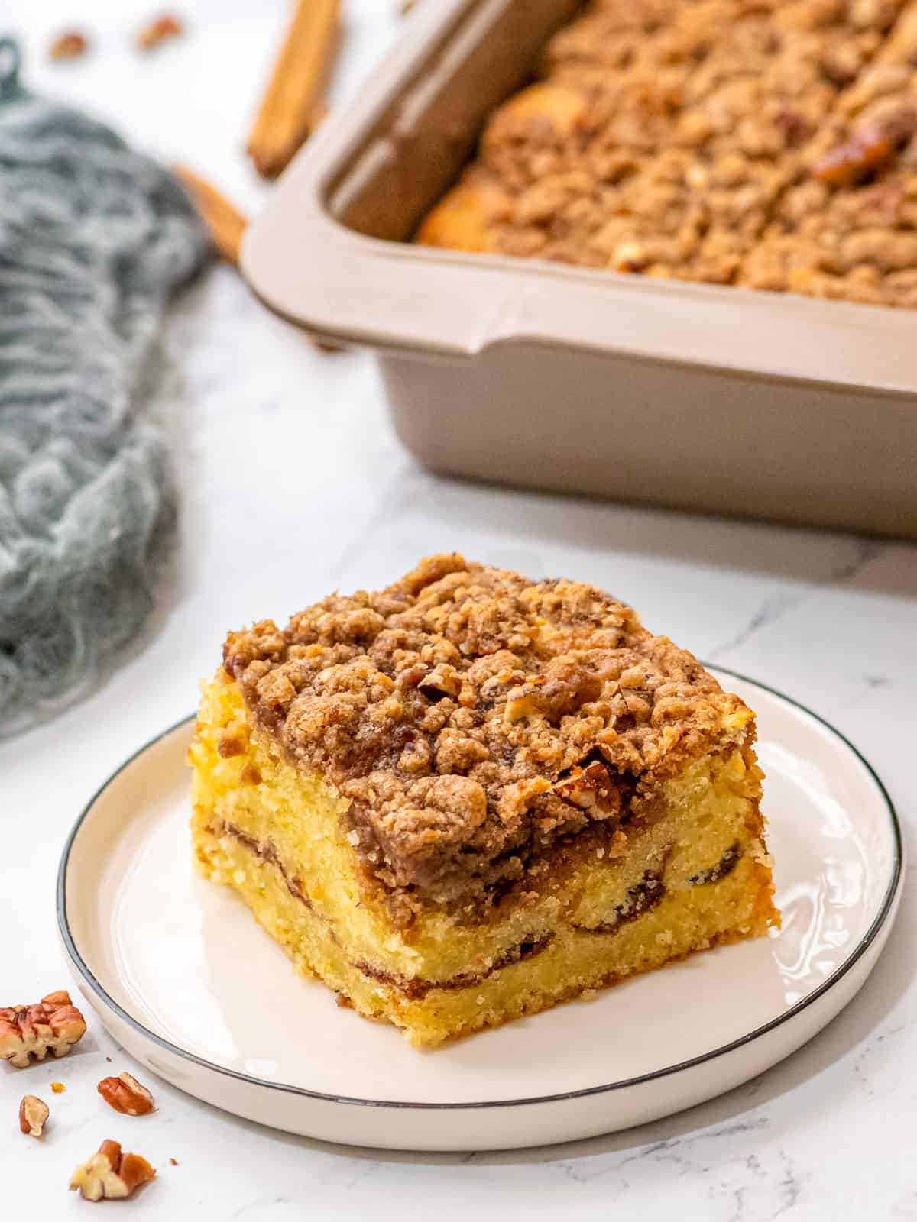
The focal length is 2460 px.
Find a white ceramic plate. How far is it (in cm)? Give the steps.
Position in the image: (510, 1071)
Edge pixels: (82, 991), (883, 942)
Size in pixels = √((883 − 82)² + (991 − 942)²) = 802 px
True size ≈ 15.4 cm
Depth = focal length × true size ÷ size in pixels = 2460 × 15.4 ÷ 802 = 47.2 cm
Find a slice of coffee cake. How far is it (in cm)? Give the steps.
Position in the image: (480, 794)
Edge pixels: (191, 761), (758, 834)
Size in pixels = √((758 − 191)² + (834 − 761)²) = 572 px
True size ≈ 11.0 cm
Depth = focal length × true size ÷ size in pixels = 2460 × 11.0 ÷ 572 = 47.3 cm
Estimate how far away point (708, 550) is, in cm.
62.0
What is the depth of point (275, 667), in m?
0.487
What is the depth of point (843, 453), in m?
0.575
